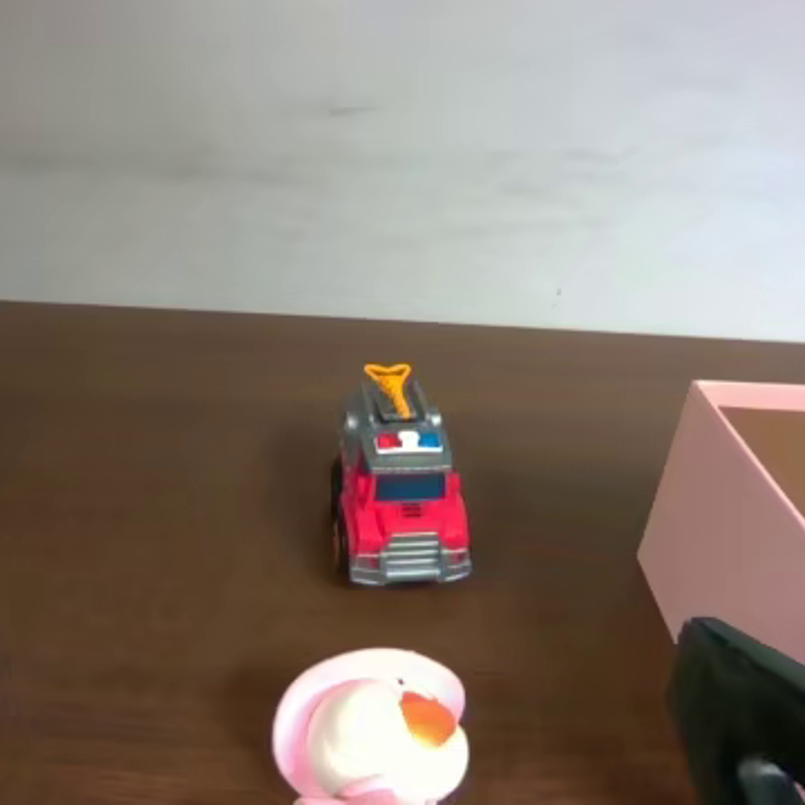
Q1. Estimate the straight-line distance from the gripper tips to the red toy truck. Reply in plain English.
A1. Distance from the claw tips to the red toy truck is estimated at 24.3 cm.

